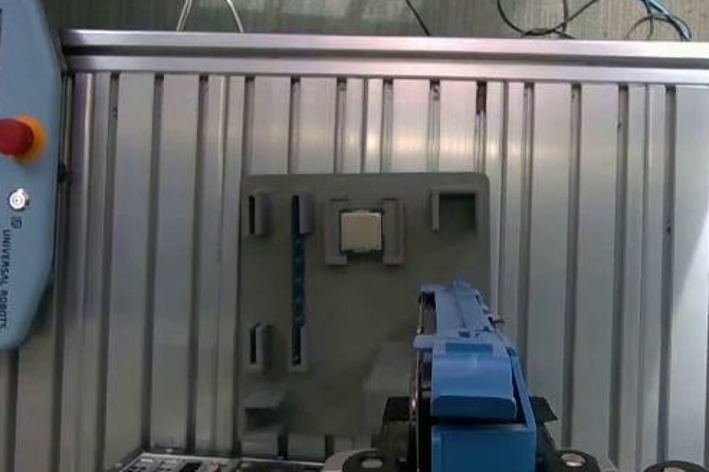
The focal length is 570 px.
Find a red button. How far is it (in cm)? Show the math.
Position in the image: (12, 135)
Edge pixels: (12, 118), (12, 154)
Apparent span = 154 - 118 = 36 px
Real span ≈ 2.8 cm
Distance from the camera = focal length * real span / apparent span = 570 * 2.8 / 36 = 44.3 cm
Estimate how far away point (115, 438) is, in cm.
48.7
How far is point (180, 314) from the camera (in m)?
0.488
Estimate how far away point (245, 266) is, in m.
0.483
